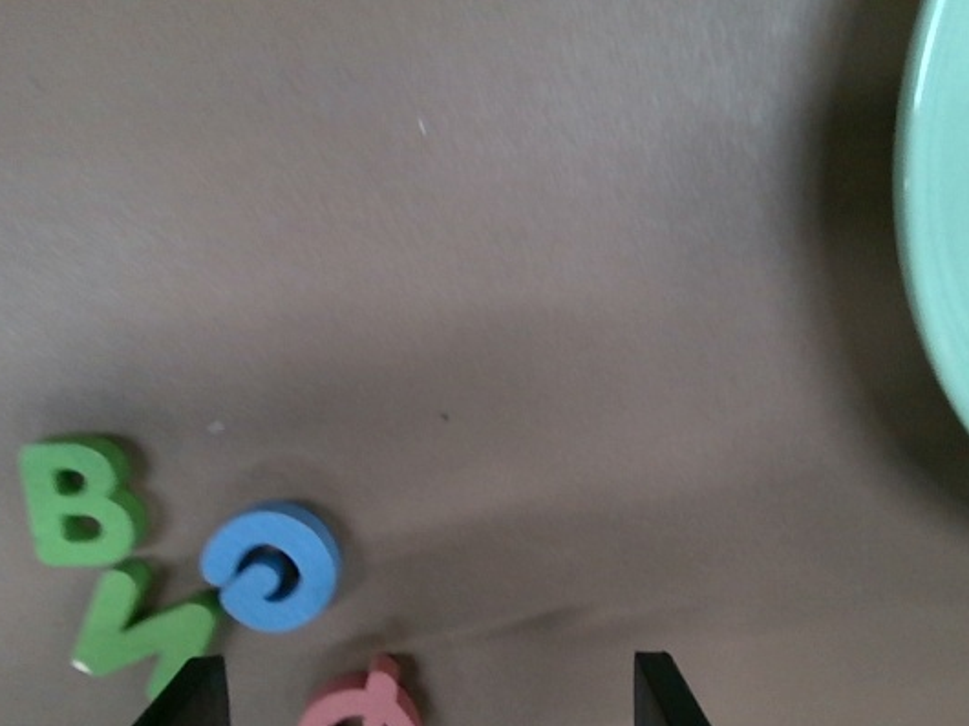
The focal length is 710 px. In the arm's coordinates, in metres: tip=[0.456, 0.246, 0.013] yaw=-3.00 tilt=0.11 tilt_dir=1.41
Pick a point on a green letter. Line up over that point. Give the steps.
Green letter: at (90, 522)
Spot straight below the gripper: (437, 626)
Offset right in the image ≈ -0.087 m
Offset up in the image ≈ 0.030 m
Image right, in the arm's axes = (cos(yaw), sin(yaw)) = (cos(-3.00), sin(-3.00)) = (-0.990, -0.141)
Image up, in the arm's axes = (-sin(yaw), cos(yaw)) = (0.141, -0.990)
Move = offset right × image right + offset up × image up = -0.087 × (-0.990, -0.141) + 0.030 × (0.141, -0.990) = (0.090, -0.017) m
Goal = tip + move = (0.456, 0.246) + (0.090, -0.017) = (0.546, 0.229) m
Length of the move = √(0.090² + (-0.017)²) = 0.092 m
Lined up before the move (within 0.02 m)? 0.092 ≥ 0.02, so no
